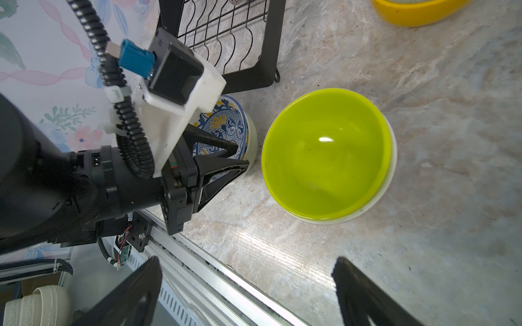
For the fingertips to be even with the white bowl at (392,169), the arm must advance 2.4 in.
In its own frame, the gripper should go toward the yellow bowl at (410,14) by 6.1 in right and 5.1 in up.
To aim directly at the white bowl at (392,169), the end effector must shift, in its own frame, up.
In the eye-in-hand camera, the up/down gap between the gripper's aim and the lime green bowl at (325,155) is 0.1 in up.
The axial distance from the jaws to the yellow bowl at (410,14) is 6.3 in.
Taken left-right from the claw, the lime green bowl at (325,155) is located 3.3 in right.
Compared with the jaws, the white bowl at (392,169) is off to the right.
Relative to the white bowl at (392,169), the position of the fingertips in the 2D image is lower.
